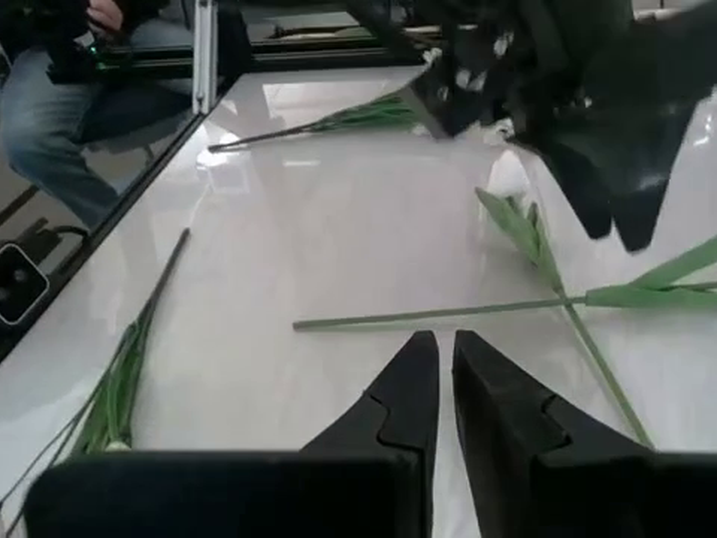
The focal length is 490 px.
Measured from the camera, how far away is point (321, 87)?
601 millimetres

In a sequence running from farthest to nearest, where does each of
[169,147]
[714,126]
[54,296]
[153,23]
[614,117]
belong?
[153,23]
[169,147]
[714,126]
[54,296]
[614,117]

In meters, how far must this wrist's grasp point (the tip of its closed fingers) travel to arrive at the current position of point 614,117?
0.134

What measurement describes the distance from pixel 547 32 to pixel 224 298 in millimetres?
263

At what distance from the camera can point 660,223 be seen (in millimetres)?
339

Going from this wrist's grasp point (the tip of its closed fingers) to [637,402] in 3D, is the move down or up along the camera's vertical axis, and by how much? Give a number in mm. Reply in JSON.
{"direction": "down", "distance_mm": 53}

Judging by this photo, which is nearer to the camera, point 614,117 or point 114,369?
point 614,117

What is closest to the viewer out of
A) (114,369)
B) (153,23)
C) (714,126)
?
(114,369)

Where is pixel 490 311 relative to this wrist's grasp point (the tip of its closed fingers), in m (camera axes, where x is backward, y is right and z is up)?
(-0.197, 0.065, -0.009)

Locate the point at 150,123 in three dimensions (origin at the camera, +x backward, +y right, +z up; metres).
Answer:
(-1.526, -0.630, 0.444)

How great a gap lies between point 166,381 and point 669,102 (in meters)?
0.296

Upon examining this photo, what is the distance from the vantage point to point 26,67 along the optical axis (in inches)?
53.06

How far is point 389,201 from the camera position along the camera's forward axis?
407mm

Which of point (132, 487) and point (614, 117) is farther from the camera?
point (614, 117)

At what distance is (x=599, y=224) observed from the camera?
0.268 metres

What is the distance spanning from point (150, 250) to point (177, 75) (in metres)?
0.384

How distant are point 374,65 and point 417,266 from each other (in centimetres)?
38.5

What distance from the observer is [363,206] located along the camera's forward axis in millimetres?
407

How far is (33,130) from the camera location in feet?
4.267

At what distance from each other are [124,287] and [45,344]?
6.2 centimetres

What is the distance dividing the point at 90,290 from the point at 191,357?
0.400ft

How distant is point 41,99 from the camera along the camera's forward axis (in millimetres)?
1326

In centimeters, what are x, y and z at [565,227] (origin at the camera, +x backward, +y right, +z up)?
(-35.2, 15.7, 3.1)

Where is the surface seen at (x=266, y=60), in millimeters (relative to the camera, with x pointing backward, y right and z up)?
(-655, -121, 278)

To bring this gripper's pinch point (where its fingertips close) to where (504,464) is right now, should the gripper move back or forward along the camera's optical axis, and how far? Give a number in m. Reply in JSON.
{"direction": "back", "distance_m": 0.044}

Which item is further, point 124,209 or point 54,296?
point 124,209

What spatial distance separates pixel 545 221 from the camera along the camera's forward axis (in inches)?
14.14
